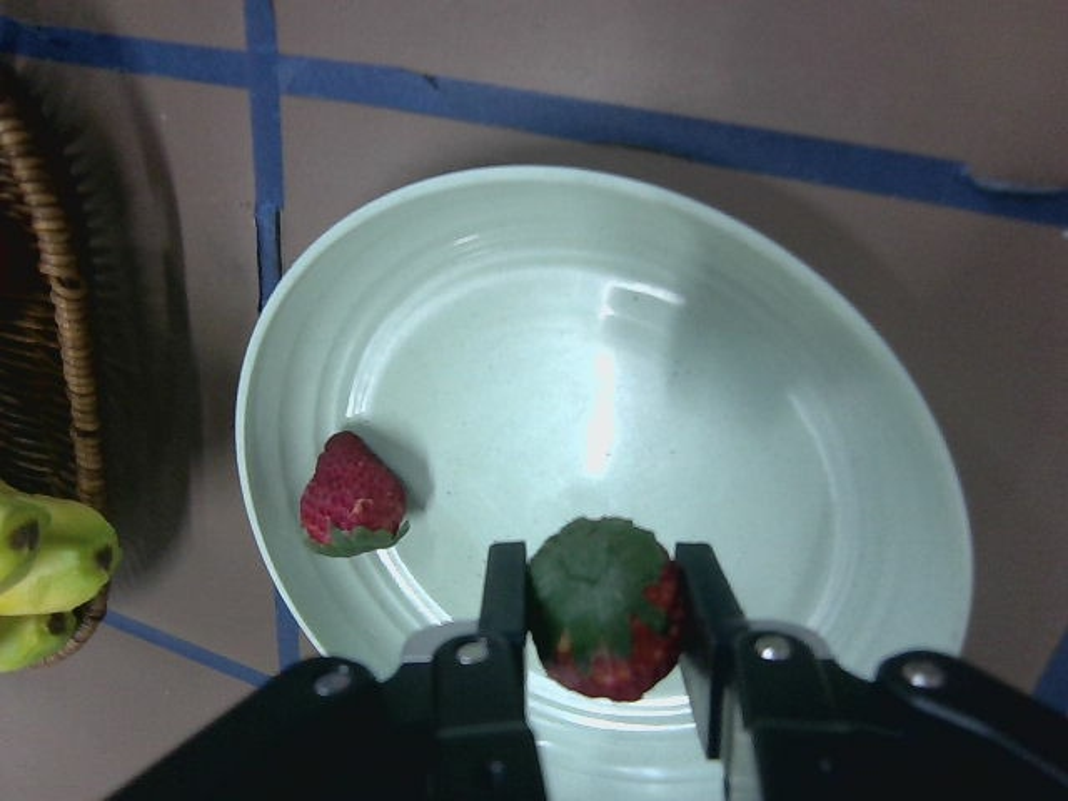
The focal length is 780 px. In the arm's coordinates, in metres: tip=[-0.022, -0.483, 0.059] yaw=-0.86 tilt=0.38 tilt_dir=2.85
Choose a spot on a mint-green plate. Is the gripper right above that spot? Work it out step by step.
Mint-green plate: pixel (785, 418)
Going straight down, the gripper lands at: (603, 588)
Offset right in the image ≈ 0.030 m
Offset up in the image ≈ 0.019 m
Image right, in the arm's axes = (cos(yaw), sin(yaw)) = (cos(-0.86), sin(-0.86)) = (0.652, -0.758)
Image up, in the arm's axes = (-sin(yaw), cos(yaw)) = (0.758, 0.652)
Move = offset right × image right + offset up × image up = 0.030 × (0.652, -0.758) + 0.019 × (0.758, 0.652) = (0.034, -0.010) m
Goal = tip + move = (-0.022, -0.483) + (0.034, -0.010) = (0.012, -0.493) m
Length of the move = √(0.034² + (-0.010)²) = 0.035 m
Lined up (within 0.02 m)? 0.035 ≥ 0.02, so no
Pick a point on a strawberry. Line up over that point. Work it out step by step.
Strawberry: pixel (604, 604)
Going straight down, the gripper lands at: (603, 588)
Offset right in the image ≈ 0.007 m
Offset up in the image ≈ 0.017 m (as if seen from straight overhead; perspective puts the point's pixel below the landing spot)
Image right, in the arm's axes = (cos(yaw), sin(yaw)) = (cos(-0.86), sin(-0.86)) = (0.652, -0.758)
Image up, in the arm's axes = (-sin(yaw), cos(yaw)) = (0.758, 0.652)
Move = offset right × image right + offset up × image up = 0.007 × (0.652, -0.758) + 0.017 × (0.758, 0.652) = (0.017, 0.006) m
Goal = tip + move = (-0.022, -0.483) + (0.017, 0.006) = (-0.005, -0.477) m
Length of the move = √(0.017² + 0.006²) = 0.018 m
Lined up before moving (within 0.02 m)? 0.018 < 0.02, so yes
